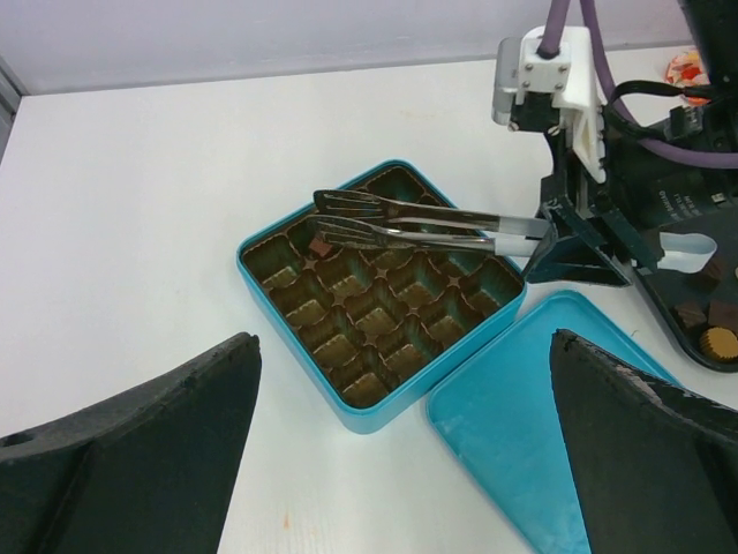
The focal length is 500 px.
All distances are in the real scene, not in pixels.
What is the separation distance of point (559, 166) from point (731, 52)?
0.293 ft

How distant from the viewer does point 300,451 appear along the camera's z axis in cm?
39.2

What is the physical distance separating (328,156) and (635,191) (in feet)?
1.173

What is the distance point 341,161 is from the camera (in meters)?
0.545

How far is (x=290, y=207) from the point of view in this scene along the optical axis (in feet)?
1.695

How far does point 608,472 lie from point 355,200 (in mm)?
309

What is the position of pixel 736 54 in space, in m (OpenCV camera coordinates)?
(0.161, -0.098, 0.204)

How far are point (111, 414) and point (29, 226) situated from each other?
0.521 metres

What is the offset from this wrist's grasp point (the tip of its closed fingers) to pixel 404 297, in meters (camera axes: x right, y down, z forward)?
(0.022, -0.001, 0.297)

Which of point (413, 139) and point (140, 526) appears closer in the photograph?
point (140, 526)

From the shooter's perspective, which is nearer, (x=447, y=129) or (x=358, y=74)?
(x=447, y=129)

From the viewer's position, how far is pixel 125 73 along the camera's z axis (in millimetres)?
627

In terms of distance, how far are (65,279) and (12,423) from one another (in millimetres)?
131

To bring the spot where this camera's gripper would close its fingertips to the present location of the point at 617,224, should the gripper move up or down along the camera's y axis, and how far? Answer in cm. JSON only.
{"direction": "up", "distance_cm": 4.8}

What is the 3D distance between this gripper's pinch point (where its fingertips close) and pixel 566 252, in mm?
206

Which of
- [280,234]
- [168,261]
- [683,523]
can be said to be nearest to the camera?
[683,523]

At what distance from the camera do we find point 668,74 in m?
0.597

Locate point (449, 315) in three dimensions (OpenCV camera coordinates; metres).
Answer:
(0.071, 0.034, 0.433)

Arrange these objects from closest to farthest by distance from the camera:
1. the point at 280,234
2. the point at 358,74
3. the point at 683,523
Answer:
1. the point at 683,523
2. the point at 280,234
3. the point at 358,74

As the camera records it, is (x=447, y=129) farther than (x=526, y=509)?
Yes

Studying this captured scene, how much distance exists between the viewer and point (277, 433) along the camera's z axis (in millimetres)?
400

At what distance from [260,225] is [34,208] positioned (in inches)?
9.11

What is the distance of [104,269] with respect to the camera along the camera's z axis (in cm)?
48.7

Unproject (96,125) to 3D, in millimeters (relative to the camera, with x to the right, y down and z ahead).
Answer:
(-307, -171, 587)

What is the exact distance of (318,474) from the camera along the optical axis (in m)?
0.383

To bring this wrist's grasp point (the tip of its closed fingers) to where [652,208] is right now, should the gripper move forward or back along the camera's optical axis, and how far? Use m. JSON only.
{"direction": "forward", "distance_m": 0.109}

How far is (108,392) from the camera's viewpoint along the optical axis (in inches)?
16.70
